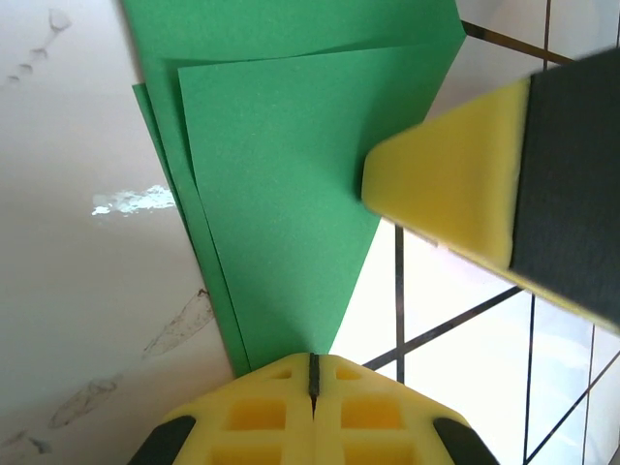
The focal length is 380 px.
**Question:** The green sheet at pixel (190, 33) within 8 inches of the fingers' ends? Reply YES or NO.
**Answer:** YES

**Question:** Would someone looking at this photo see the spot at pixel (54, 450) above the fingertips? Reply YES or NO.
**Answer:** NO

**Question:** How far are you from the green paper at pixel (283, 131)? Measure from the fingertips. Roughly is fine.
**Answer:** about 6 centimetres

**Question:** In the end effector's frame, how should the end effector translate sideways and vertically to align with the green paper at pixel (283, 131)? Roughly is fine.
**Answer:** left 1 centimetre, up 6 centimetres

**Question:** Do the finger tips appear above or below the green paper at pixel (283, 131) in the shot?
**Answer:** below

